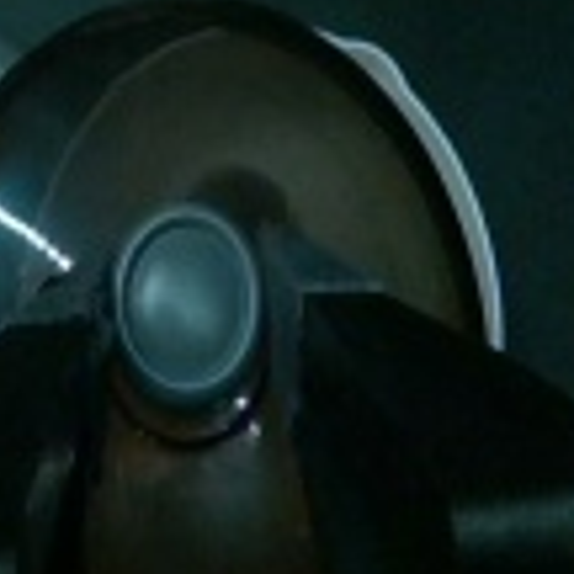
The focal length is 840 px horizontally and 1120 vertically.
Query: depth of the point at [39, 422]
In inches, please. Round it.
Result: approximately 3 in
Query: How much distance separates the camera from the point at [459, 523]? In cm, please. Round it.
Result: approximately 8 cm
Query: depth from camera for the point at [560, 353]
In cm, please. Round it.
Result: approximately 22 cm
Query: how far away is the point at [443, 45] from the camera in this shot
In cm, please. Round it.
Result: approximately 23 cm
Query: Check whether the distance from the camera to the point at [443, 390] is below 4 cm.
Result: no
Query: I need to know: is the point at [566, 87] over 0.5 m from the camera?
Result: no
